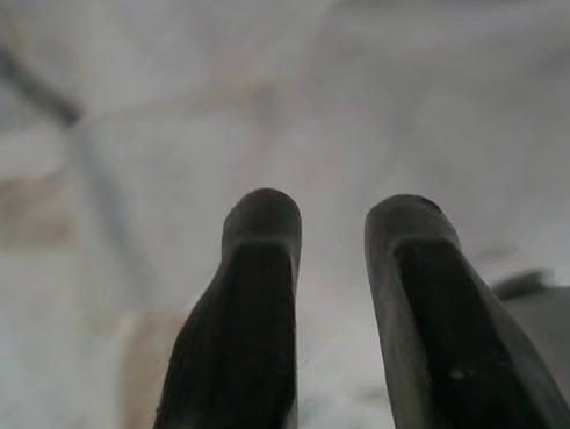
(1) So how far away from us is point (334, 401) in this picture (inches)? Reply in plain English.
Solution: Depth: 26.6 in.
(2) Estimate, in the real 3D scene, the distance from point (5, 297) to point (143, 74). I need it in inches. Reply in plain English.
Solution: I'd say 17.5 in.
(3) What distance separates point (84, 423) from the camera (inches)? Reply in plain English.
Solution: 31.5 in from the camera.
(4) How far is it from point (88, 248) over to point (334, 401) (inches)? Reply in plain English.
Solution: Approximately 18.0 in.
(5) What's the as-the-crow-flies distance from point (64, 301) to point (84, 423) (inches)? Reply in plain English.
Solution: The distance is about 7.9 in.
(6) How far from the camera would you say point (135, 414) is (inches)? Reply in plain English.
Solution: Roughly 30.5 in.
